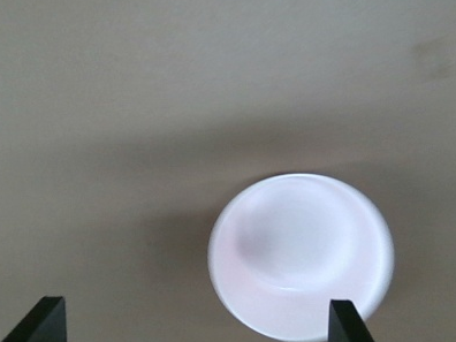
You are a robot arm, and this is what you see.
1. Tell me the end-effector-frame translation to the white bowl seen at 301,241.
right by 6.6 cm / down by 3.0 cm / forward by 17.3 cm
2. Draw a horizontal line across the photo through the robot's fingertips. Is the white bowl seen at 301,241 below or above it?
above
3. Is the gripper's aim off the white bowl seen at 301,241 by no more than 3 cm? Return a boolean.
false
